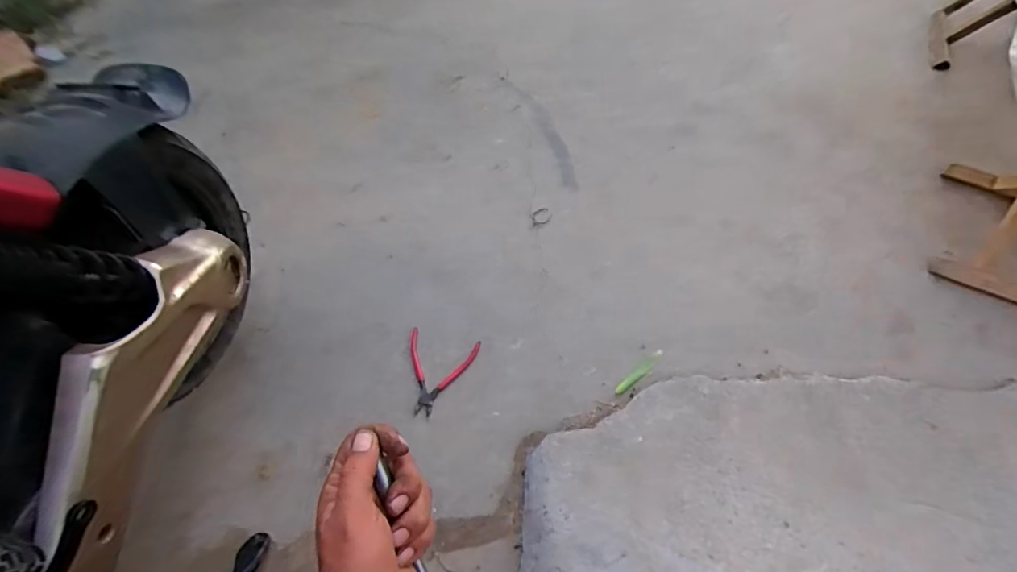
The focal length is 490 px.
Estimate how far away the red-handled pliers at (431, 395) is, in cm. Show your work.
Edge pixels: (415, 327), (415, 415)
Real span across the line of sight ≈ 14.3 cm
Apparent span = 415 - 327 = 88 px
Distance = focal length × real span / apparent span = 490 × 14.3 / 88 = 79.6 cm
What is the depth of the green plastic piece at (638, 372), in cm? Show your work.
Edge pixels: (615, 395), (662, 351)
Real span across the line of sight ≈ 10.5 cm
Apparent span = √((662 - 615)² + (395 - 351)²) = 64 px
Distance = focal length × real span / apparent span = 490 × 10.5 / 64 = 80.4 cm
